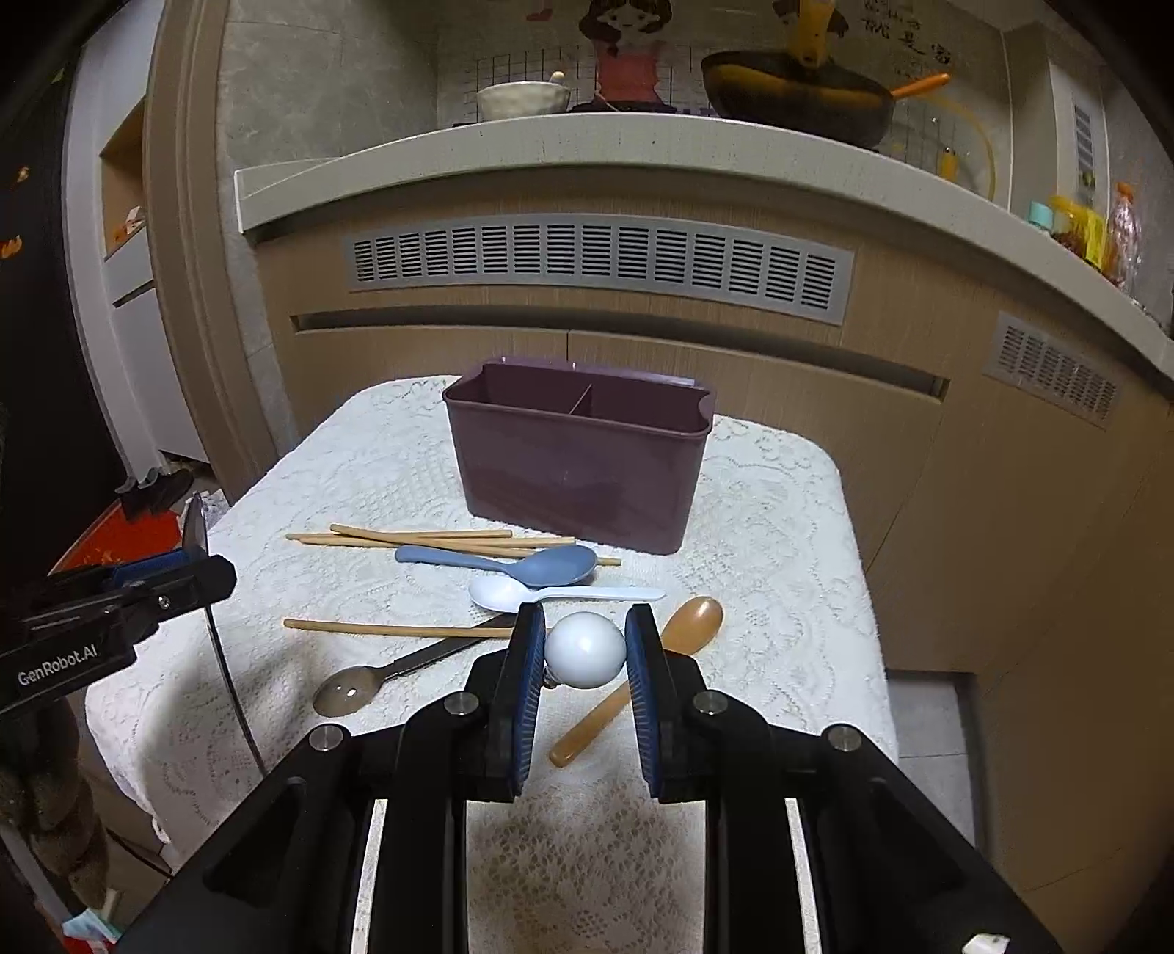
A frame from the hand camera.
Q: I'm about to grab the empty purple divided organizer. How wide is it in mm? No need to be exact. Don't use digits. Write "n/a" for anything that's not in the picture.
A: one hundred eighty millimetres
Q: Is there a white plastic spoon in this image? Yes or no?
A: yes
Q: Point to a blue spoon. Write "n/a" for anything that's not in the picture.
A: (547, 566)
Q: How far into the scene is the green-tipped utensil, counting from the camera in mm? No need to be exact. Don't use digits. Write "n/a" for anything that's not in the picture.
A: n/a
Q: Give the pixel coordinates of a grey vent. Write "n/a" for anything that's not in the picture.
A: (602, 257)
